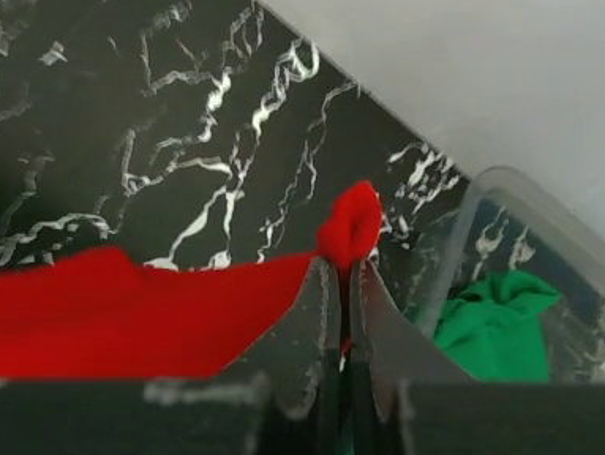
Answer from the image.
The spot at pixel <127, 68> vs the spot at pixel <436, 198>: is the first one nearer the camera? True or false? true
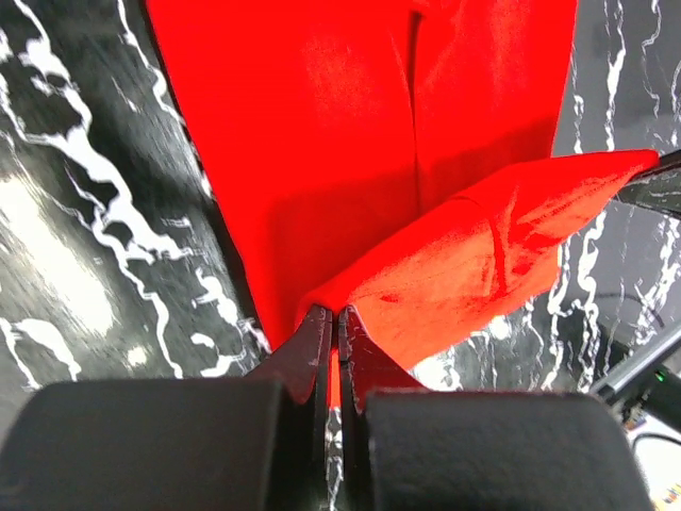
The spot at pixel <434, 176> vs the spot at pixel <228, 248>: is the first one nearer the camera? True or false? false
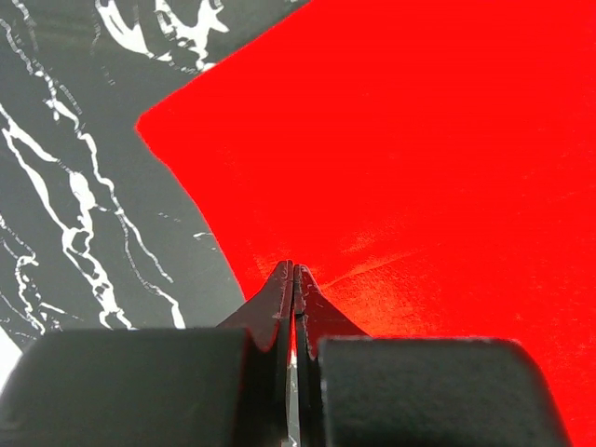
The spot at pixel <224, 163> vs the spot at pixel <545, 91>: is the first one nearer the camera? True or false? false
